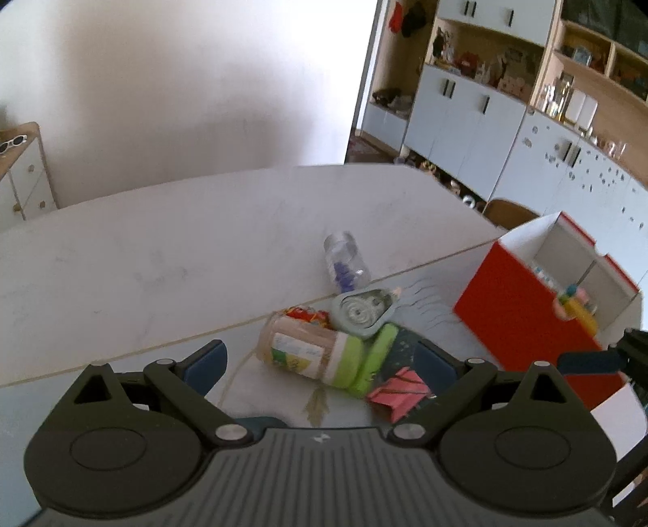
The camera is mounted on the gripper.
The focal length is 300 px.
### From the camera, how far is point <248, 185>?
approximately 17.6 in

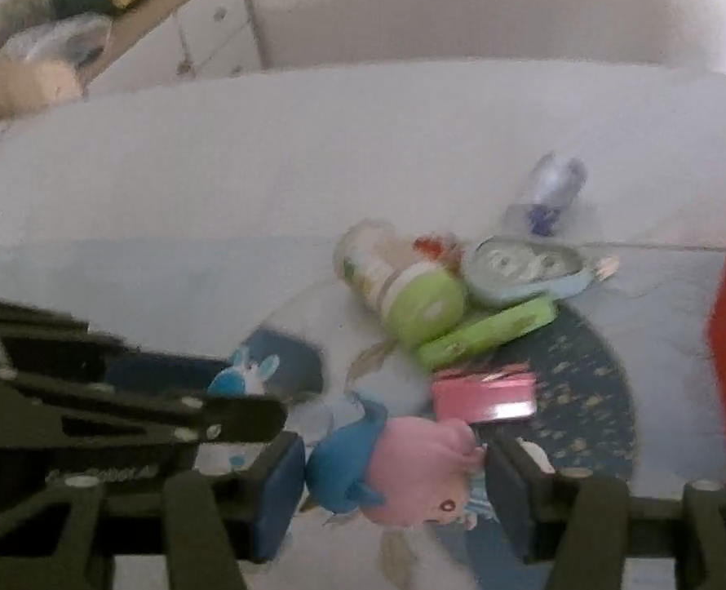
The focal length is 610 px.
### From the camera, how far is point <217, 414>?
approximately 7.6 in

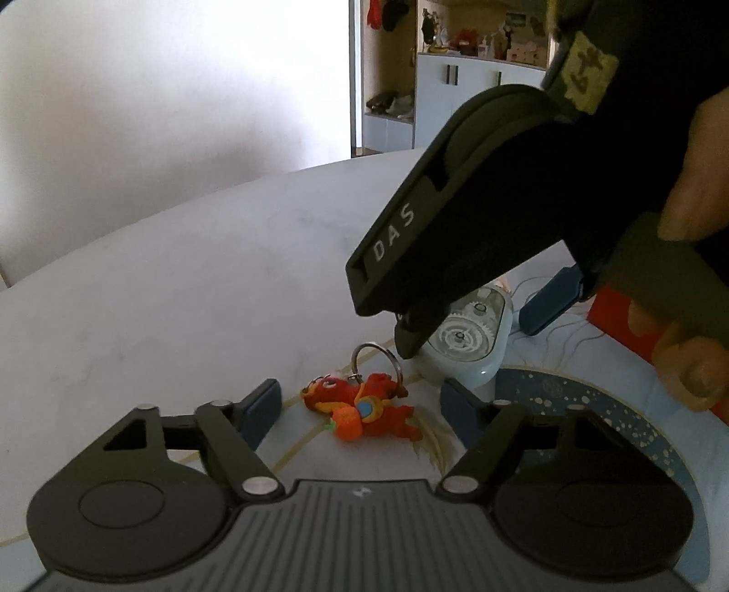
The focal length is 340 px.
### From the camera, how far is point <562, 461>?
approximately 2.4 in

